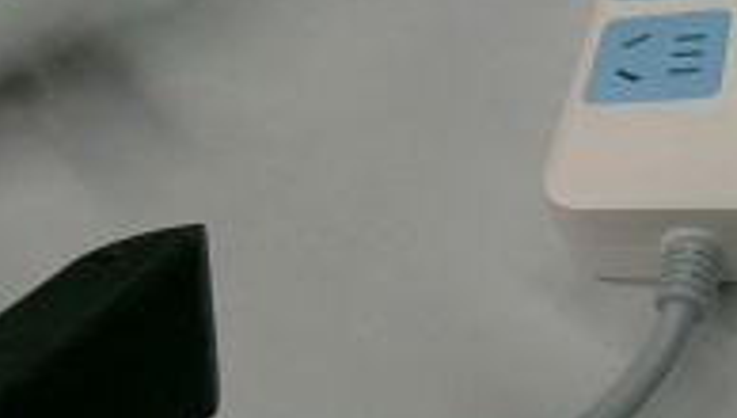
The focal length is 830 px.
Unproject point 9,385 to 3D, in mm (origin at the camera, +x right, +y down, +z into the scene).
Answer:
(-27, 13, 69)

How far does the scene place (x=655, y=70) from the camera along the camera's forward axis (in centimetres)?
19.7

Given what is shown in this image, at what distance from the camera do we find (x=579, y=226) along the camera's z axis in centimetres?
18.5

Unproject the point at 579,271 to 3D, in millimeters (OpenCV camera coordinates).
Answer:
(54, 16, 205)

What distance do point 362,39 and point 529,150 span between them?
11.0cm

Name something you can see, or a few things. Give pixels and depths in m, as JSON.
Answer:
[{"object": "power strip", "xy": [708, 36], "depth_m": 0.196}]

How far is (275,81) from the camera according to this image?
0.337 meters

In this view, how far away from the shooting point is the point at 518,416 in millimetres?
188

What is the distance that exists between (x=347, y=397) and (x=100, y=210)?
0.154m

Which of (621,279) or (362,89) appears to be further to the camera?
(362,89)

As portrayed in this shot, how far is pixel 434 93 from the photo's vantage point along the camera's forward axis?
0.285m

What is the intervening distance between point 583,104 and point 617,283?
1.79 inches

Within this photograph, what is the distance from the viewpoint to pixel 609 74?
0.204 m

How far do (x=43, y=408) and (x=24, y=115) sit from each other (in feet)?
1.224

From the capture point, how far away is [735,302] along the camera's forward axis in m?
0.178

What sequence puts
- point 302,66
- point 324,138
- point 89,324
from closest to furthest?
1. point 89,324
2. point 324,138
3. point 302,66

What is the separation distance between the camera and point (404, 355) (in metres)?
0.215

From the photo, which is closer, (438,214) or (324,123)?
(438,214)
